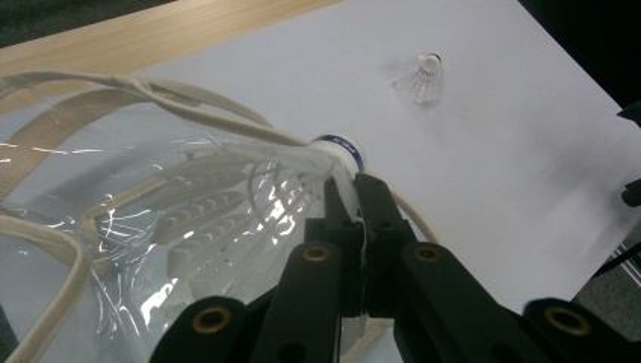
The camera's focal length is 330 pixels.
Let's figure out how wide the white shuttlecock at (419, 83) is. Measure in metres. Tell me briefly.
The white shuttlecock at (419, 83): about 0.060 m.

